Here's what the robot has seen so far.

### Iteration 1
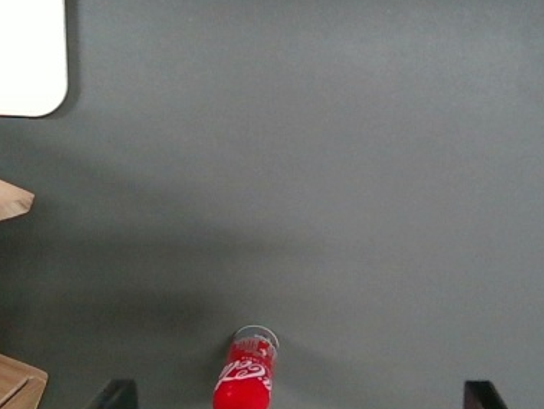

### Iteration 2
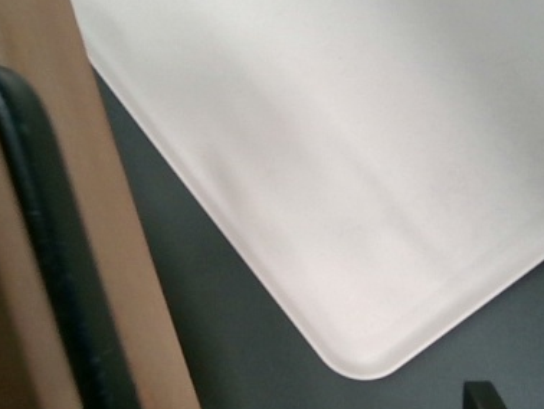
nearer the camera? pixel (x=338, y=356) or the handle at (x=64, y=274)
the handle at (x=64, y=274)
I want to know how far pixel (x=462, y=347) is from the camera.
about 0.356 m
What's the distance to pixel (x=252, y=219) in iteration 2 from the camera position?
about 0.384 m
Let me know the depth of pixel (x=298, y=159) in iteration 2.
about 0.373 m
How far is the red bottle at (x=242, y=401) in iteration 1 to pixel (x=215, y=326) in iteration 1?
about 0.140 m
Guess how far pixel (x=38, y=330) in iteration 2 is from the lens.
about 0.161 m
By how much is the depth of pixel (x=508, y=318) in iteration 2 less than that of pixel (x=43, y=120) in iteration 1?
0.244 m
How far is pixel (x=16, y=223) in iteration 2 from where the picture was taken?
about 0.168 m
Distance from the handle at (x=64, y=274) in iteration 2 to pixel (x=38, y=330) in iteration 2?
about 0.050 m
